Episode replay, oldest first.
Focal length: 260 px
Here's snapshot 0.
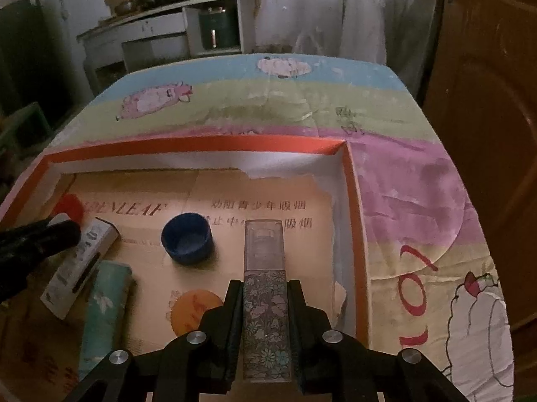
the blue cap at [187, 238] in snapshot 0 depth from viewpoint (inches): 5.9
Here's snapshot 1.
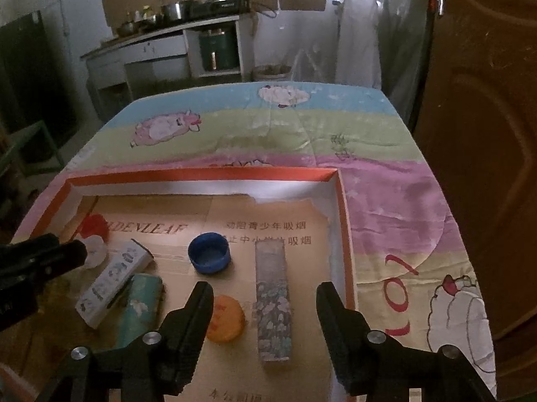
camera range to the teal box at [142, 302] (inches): 6.0
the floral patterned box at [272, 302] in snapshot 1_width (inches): 0.8
